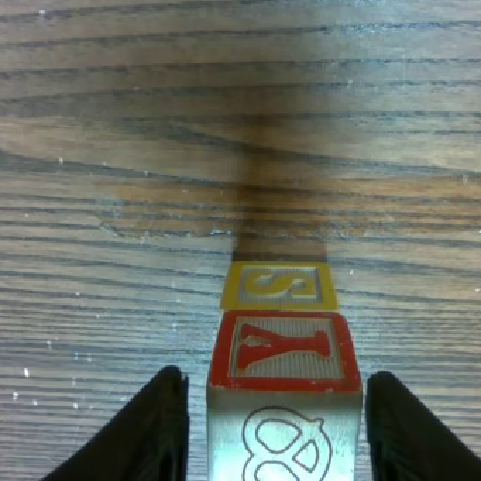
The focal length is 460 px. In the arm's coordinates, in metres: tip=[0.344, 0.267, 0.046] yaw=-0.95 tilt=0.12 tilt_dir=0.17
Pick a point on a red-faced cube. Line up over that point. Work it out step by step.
Red-faced cube: at (285, 387)
Where the gripper would land: (288, 393)
Offset right in the image ≈ -0.001 m
Offset up in the image ≈ 0.007 m
Image right, in the arm's axes = (cos(yaw), sin(yaw)) = (cos(-0.95), sin(-0.95)) = (0.582, -0.813)
Image up, in the arm's axes = (-sin(yaw), cos(yaw)) = (0.813, 0.582)
Move = offset right × image right + offset up × image up = -0.001 × (0.582, -0.813) + 0.007 × (0.813, 0.582) = (0.005, 0.005) m
Target = tip + move = (0.344, 0.267) + (0.005, 0.005) = (0.349, 0.272) m
Length of the move = √(0.005² + 0.005²) = 0.007 m
Lined up already (within 0.02 m)? 0.007 < 0.02, so yes
